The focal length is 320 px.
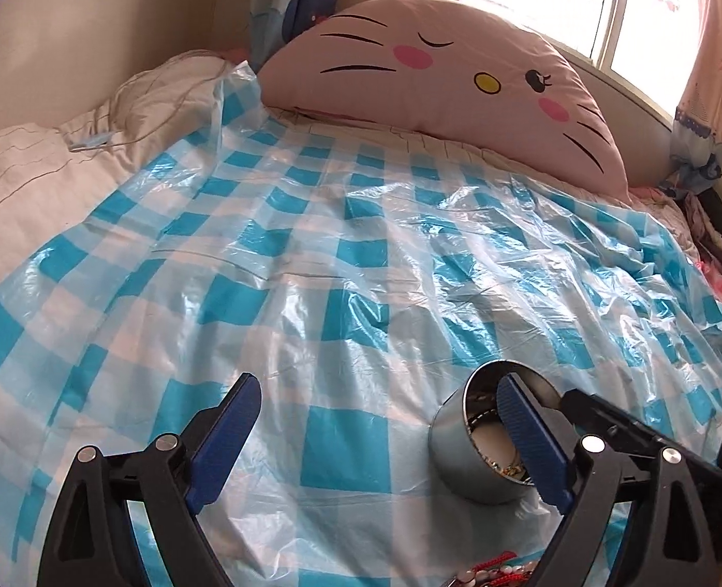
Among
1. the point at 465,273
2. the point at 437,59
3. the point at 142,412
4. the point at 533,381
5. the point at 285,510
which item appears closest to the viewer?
the point at 285,510

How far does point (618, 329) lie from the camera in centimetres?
31.2

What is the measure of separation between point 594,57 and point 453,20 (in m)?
0.762

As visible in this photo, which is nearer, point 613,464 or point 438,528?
point 613,464

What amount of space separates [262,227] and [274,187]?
0.114 meters

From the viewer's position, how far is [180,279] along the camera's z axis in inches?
9.88

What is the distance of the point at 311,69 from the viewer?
2.025 ft

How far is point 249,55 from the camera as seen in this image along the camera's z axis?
2.061ft

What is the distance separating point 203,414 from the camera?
0.084 meters

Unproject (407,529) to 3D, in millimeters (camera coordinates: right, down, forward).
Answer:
(26, 140, 150)

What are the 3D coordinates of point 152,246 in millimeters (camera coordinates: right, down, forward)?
(-215, -47, 275)

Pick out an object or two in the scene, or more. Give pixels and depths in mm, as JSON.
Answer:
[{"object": "pink cat pillow", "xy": [447, 88], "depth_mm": 640}, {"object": "metal tin", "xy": [470, 448], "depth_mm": 159}, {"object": "checked plastic sheet", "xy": [276, 274], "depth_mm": 291}]

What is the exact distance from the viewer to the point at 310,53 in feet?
1.967

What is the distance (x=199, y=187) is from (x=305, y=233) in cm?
18.6

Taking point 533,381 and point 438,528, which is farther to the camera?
point 533,381

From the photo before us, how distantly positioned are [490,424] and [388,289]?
5.97 inches

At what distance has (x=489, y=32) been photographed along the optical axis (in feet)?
1.889

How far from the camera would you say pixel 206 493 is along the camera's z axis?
0.066 m
